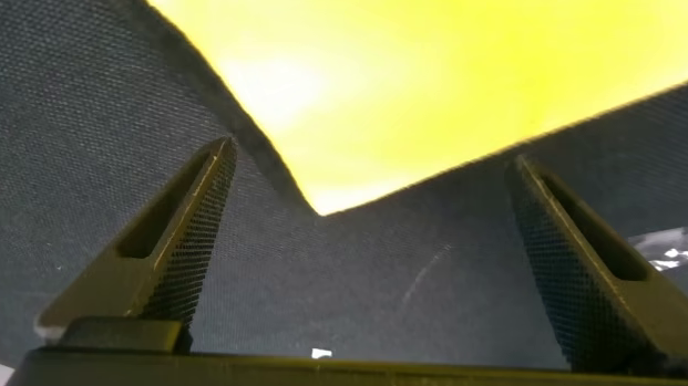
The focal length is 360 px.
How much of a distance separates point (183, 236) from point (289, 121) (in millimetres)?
55

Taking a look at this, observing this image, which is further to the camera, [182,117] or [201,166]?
[182,117]

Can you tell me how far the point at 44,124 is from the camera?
0.428 feet

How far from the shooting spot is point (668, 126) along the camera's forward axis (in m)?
0.124

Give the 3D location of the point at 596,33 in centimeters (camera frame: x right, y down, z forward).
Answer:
(7.0, -4.5, 10.0)

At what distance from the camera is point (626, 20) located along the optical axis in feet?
0.320

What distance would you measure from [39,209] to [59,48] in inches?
3.43

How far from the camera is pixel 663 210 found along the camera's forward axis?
149 mm

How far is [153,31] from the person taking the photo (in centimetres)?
10.8

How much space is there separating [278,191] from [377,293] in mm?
86

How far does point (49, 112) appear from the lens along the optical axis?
0.127 meters

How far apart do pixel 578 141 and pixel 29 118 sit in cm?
20.2

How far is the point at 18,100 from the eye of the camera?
0.125 meters

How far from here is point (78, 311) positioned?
64 millimetres

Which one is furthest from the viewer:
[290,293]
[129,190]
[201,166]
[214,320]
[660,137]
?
[214,320]

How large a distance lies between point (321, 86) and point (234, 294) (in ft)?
0.449

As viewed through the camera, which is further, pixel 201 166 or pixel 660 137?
pixel 660 137

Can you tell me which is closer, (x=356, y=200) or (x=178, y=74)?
(x=178, y=74)

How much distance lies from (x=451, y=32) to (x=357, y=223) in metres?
0.087

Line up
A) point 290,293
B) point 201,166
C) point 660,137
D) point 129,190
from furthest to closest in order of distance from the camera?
point 290,293 → point 129,190 → point 660,137 → point 201,166

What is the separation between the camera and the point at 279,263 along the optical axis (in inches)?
7.13

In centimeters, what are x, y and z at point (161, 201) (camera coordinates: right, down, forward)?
(-4.7, 0.2, 9.0)

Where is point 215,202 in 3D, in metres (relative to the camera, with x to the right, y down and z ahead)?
(-0.039, 0.003, 0.107)
